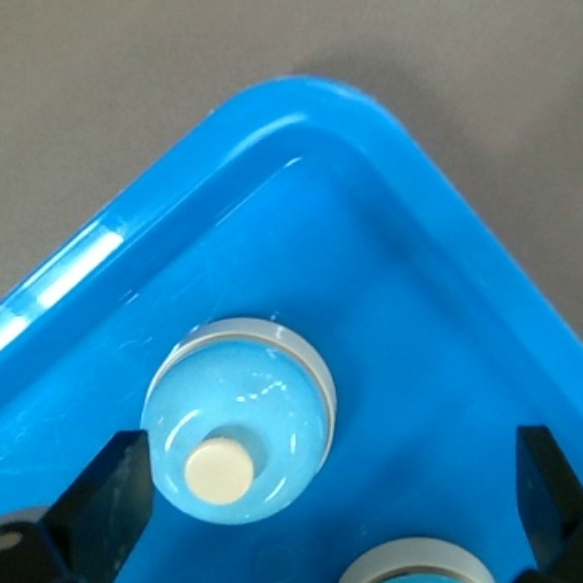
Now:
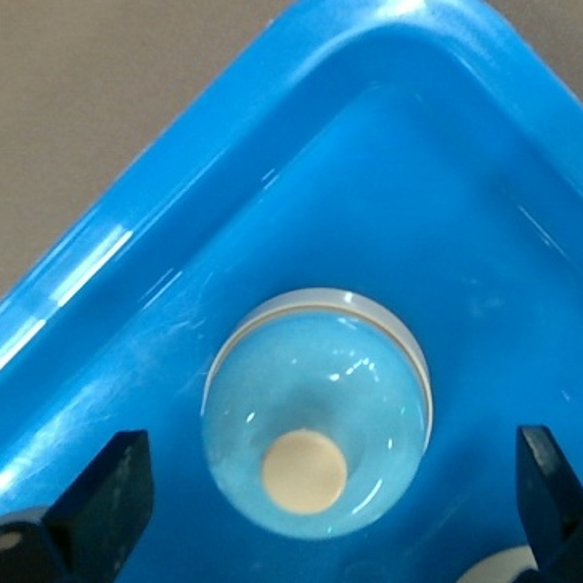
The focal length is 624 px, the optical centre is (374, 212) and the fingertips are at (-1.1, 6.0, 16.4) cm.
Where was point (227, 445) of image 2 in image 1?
[160, 445]
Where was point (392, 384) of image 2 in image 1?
[299, 403]
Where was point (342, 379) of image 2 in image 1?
[258, 398]
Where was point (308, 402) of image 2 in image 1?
[229, 414]
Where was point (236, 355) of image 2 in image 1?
[175, 371]
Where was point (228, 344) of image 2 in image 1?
[169, 361]
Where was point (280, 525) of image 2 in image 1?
[200, 512]
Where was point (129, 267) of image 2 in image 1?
[97, 287]
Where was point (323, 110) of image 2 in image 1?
[260, 173]
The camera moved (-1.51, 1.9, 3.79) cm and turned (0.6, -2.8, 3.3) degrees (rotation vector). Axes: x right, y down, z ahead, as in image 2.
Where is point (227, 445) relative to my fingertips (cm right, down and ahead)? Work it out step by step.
Same point in image 1: (160, 445)
Lens distortion: small
Without the rotation = (160, 445) rotated by (-0.6, 2.8, -3.3) degrees = (206, 460)
Parallax in x = 206 - 227 = -21 px
Pixels from centre = 206 - 374 = -168 px
Depth = (focal length * move right - pixels from centre * move ahead) / parallax = (624 * (-1.51) - (-168) * 3.79) / (-21) = (-942.24 - (-636.72)) / (-21) = -305.52 / (-21) = 14.5 cm
Right of the camera = (x - centre x) * depth / focal length = (227 - 374) * 14.5 / 624 = -3.4 cm
Down from the camera = (y - centre y) * depth / focal length = (445 - 212) * 14.5 / 624 = 5.4 cm
Offset = (right, down, depth) - fingertips = (-3.4, 5.4, 14.5) - (-1.1, 6.0, 16.4) = (-2.3, -0.6, -1.9) cm
If I closed now, would that point be between the fingertips? maybe
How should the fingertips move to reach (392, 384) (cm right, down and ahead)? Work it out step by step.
Same point in image 1: (299, 403)
Lens distortion: small
Without the rotation = (299, 403) rotated by (-0.6, 2.8, -3.3) degrees = (341, 412)
Parallax in x = 341 - 392 = -51 px
Pixels from centre = 341 - 374 = -33 px
Depth = (focal length * move right - pixels from centre * move ahead) / parallax = (624 * (-1.51) - (-33) * 3.79) / (-51) = (-942.24 - (-125.07)) / (-51) = -817.17 / (-51) = 16.0 cm
Right of the camera = (x - centre x) * depth / focal length = (392 - 374) * 16.0 / 624 = 0.5 cm
Down from the camera = (y - centre y) * depth / focal length = (384 - 212) * 16.0 / 624 = 4.4 cm
Offset = (right, down, depth) - fingertips = (0.5, 4.4, 16.0) - (-1.1, 6.0, 16.4) = (1.6, -1.6, -0.4) cm
If I closed now, would that point be between the fingertips? maybe
